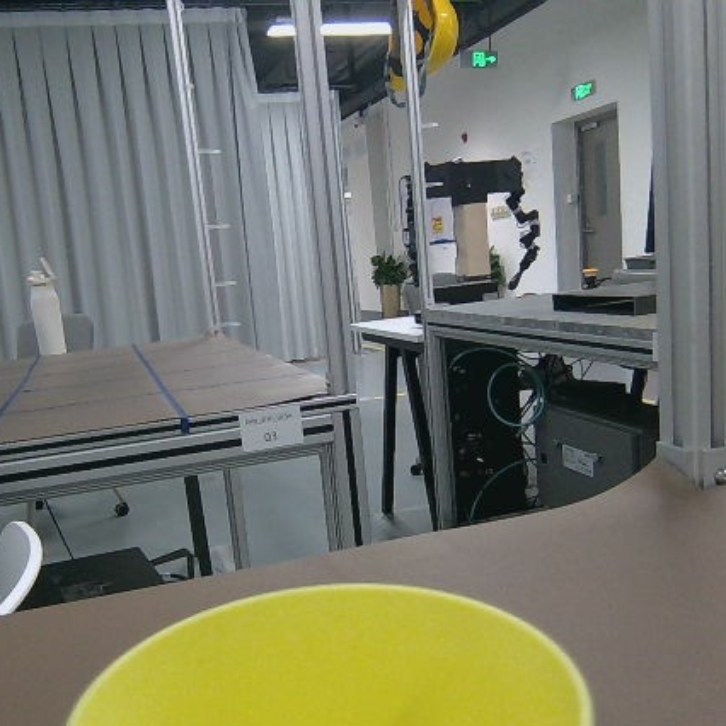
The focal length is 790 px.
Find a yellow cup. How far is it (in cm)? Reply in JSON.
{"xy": [328, 699], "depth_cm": 16.1}
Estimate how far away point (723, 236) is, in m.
0.405
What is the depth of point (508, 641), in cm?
14.1
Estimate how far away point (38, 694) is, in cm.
30.0
